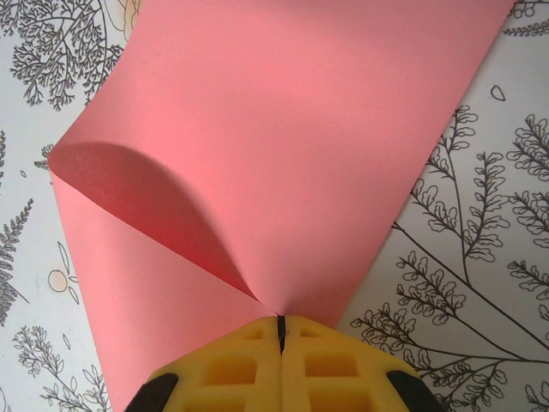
Between the spot at pixel [448, 360] and the spot at pixel [111, 98], the lens is nearest to the spot at pixel [448, 360].
Measured from the camera, the spot at pixel [414, 288] is 8.6 cm away.
From the look of it, the spot at pixel [442, 190] is 8.4 cm from the camera.
The depth of the spot at pixel [428, 192] is 8.5 cm.
